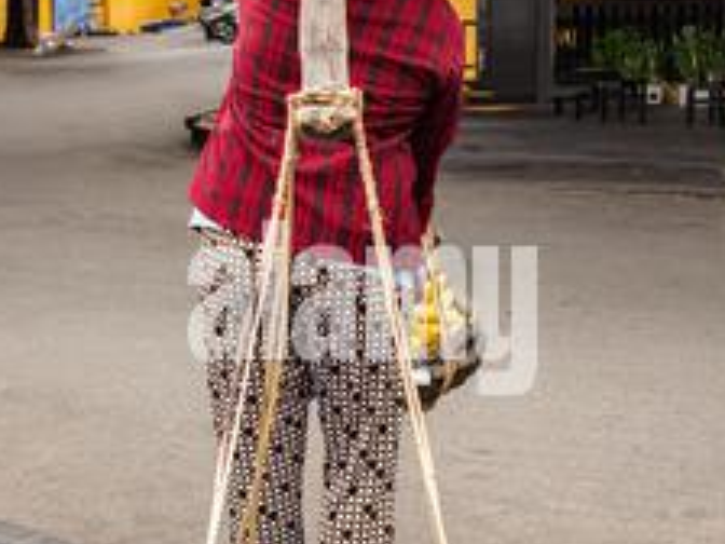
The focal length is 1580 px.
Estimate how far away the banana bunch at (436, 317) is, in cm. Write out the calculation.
Edge pixels: (433, 268), (442, 364)
Actual size ≈ 20.4 cm
Size in the image = √((442 - 433)² + (364 - 268)²) = 96 px
Distance = focal length × actual size / size in the image = 1580 × 20.4 / 96 = 335.7 cm
